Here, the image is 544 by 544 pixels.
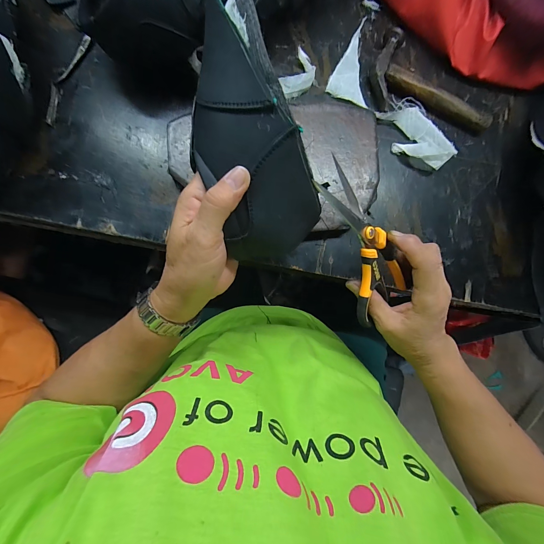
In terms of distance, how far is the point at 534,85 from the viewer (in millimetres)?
405

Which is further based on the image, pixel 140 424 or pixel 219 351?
pixel 219 351

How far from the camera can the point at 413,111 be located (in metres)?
0.38

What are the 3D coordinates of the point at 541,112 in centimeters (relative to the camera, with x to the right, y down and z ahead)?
(38.6, -22.9, 38.9)

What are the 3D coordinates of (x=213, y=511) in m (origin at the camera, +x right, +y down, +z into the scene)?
(-0.032, 0.130, 0.147)

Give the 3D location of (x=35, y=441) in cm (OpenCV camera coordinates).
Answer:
(-18.0, 12.9, 20.7)

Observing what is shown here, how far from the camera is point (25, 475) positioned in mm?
172

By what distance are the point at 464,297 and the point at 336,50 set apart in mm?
400

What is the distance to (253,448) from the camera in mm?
181

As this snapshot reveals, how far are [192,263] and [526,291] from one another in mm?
472

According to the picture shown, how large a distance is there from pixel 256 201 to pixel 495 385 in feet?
4.90

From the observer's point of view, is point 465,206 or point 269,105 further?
point 465,206

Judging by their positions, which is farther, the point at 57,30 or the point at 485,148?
the point at 485,148

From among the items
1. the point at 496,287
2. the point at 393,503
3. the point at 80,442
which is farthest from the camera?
the point at 496,287

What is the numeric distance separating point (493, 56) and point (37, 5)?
0.61m

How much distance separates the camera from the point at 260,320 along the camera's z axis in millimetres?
389

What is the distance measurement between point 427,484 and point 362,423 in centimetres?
5.3

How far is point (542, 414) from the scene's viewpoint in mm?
1147

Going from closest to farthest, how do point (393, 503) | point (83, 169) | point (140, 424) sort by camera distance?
point (393, 503) < point (140, 424) < point (83, 169)

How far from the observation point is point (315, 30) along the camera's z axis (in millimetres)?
388

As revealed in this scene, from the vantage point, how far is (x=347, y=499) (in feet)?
0.55

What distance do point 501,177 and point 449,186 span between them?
8.7 centimetres

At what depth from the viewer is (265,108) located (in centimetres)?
18.1
